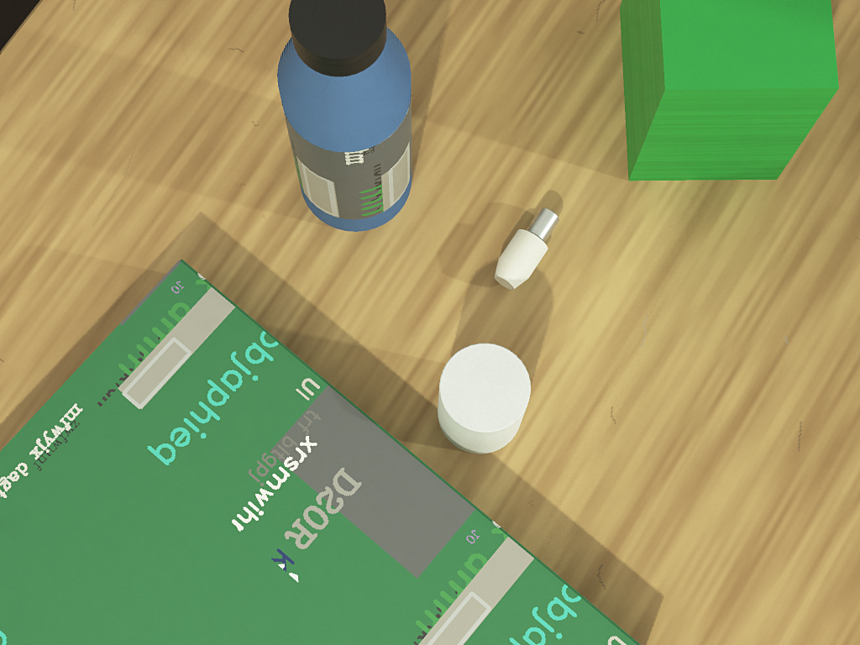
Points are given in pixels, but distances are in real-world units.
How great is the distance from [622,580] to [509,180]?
0.539ft

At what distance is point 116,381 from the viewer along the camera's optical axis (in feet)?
1.749

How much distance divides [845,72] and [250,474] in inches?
11.53

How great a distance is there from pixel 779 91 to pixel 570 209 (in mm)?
108

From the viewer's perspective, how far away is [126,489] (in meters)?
0.523

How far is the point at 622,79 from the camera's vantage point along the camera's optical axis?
1.955 ft

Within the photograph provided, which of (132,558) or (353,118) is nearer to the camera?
(353,118)

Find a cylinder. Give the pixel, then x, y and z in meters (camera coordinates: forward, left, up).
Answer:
[483, 397], at (0.515, -0.019, -0.027)

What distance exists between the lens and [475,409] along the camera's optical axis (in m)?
0.513

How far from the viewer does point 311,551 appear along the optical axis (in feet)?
1.698

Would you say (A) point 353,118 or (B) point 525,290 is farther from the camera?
(B) point 525,290

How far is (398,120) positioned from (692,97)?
0.339ft

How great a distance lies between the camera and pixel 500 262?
0.564m

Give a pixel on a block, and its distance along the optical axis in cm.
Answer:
(723, 85), 49.9 cm

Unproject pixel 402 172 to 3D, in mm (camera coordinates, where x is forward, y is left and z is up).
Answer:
(544, 10, 56)

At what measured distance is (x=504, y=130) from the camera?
1.934 ft

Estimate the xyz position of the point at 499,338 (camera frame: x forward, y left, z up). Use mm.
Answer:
(567, -27, -6)

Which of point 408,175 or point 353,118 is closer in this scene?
point 353,118

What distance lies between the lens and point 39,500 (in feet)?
1.710
